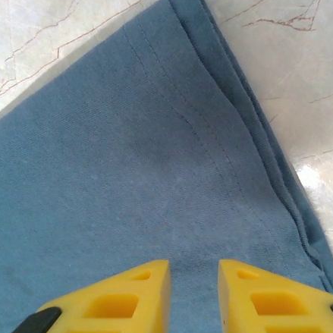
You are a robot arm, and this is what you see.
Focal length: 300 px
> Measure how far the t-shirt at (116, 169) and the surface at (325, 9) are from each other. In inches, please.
3.9
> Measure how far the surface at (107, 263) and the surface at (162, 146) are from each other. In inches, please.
3.0
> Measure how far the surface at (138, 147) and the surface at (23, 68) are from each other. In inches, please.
2.2
